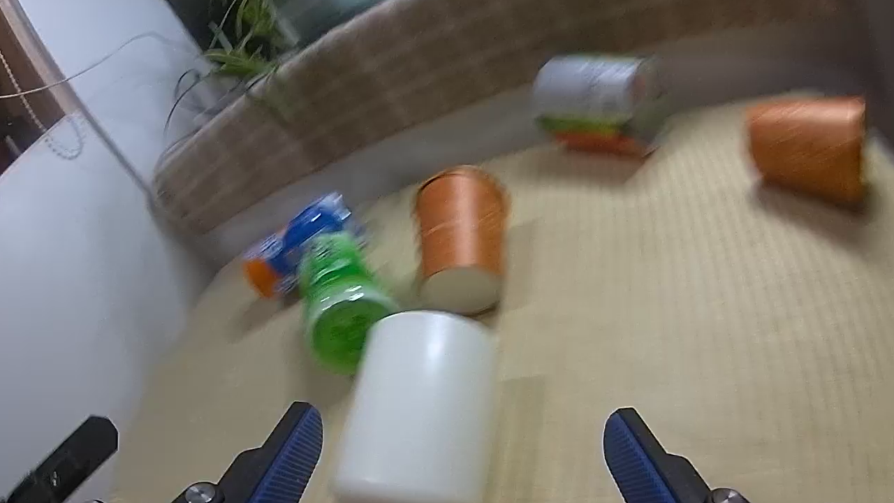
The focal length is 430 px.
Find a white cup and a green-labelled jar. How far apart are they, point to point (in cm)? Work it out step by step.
White cup: at (418, 437), depth: about 17.4 cm
Green-labelled jar: at (344, 301), depth: about 26.7 cm
Difference across the image: about 7.8 cm
Depth difference = 26.7 - 17.4 = 9.3 cm
Total distance = sqrt(difference across the image^2 + depth difference^2) = sqrt(7.8^2 + 9.3^2) = 12.1 cm
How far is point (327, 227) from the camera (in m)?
0.392
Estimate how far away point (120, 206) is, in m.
0.522
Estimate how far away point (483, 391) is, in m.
0.199
